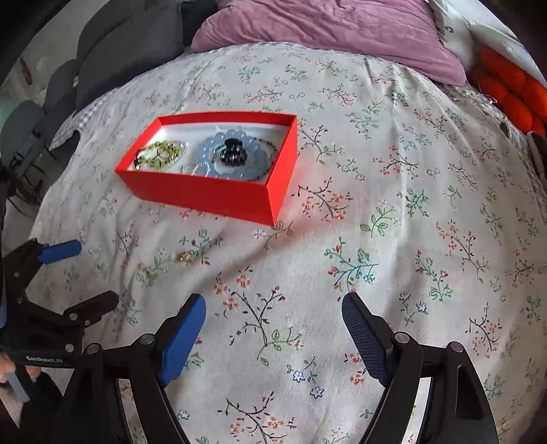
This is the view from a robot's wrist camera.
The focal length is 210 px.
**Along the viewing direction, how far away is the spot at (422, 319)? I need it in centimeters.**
Roughly 12.8cm.

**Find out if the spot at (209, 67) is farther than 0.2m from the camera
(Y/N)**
Y

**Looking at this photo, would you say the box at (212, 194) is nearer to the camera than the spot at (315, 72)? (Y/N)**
Y

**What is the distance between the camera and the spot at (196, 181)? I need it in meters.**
That's 0.154m.

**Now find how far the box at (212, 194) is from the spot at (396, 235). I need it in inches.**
roughly 6.4in

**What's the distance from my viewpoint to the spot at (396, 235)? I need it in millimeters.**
Around 167mm.

